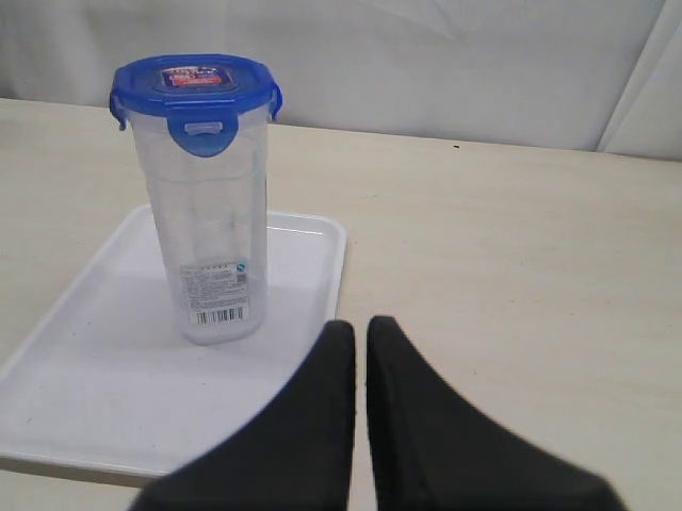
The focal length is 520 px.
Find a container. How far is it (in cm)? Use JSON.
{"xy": [210, 228], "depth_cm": 30.5}
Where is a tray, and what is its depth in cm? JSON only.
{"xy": [86, 372], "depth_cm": 33.6}
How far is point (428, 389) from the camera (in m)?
0.08
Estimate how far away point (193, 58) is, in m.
0.32
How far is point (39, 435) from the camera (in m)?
0.30
